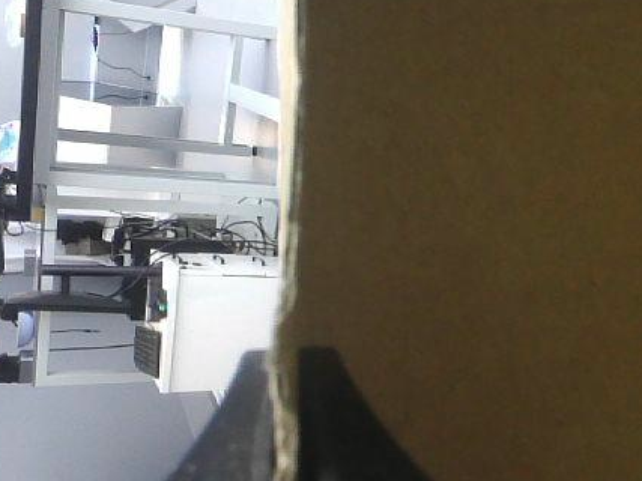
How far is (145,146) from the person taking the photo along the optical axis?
11.578 ft

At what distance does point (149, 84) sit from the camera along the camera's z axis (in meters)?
4.95

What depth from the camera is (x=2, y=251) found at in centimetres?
264.6

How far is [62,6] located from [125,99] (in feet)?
9.05

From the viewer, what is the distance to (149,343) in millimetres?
2663

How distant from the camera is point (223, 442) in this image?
0.09 meters

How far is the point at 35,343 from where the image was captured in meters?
2.84

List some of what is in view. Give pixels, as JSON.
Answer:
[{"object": "board", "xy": [531, 184]}]

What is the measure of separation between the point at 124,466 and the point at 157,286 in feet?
4.01

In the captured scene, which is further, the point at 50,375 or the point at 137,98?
the point at 137,98

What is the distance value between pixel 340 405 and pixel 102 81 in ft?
16.78

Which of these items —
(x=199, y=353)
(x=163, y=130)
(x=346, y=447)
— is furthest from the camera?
(x=163, y=130)

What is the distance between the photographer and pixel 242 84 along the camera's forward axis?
3622 mm

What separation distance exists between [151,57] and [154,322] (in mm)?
2810

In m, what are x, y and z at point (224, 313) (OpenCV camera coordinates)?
(-0.322, 0.244, 2.482)

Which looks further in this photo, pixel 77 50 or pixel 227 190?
pixel 77 50

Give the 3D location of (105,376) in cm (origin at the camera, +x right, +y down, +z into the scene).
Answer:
(-89.4, 56.6, 309.0)

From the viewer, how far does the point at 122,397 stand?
12.543 feet
